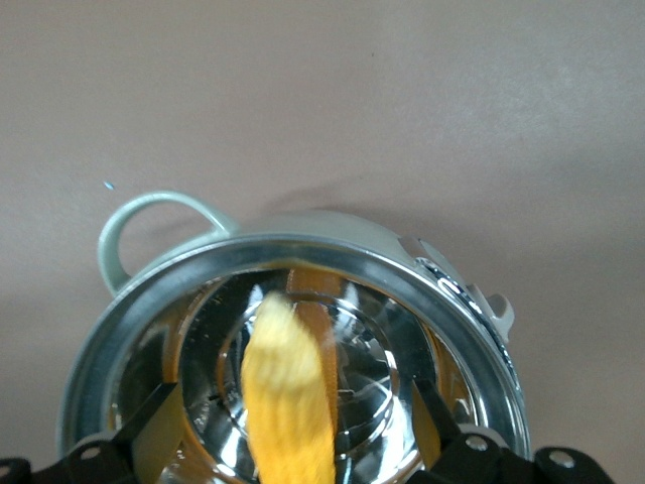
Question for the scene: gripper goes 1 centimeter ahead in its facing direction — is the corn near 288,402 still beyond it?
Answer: yep
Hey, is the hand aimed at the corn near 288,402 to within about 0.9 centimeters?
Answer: nope
